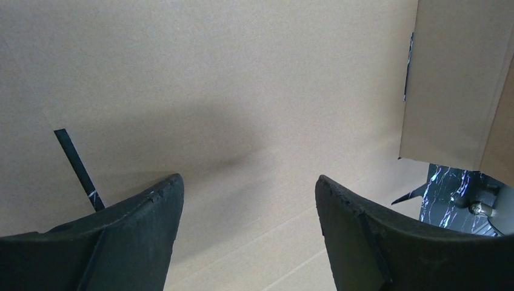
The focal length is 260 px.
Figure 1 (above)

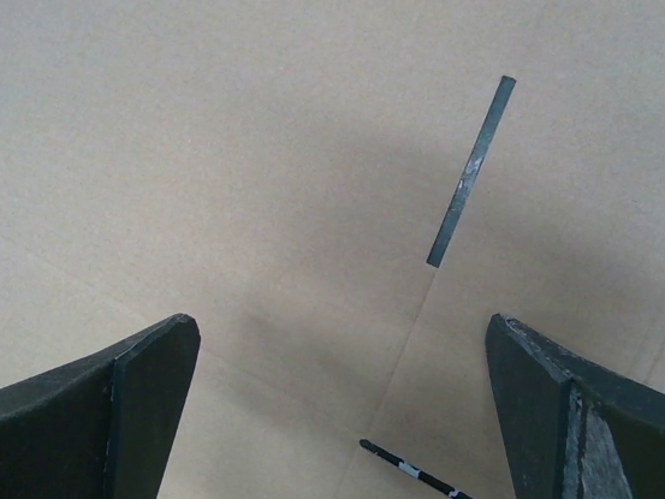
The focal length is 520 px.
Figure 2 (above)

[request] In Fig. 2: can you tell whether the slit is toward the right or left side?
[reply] right
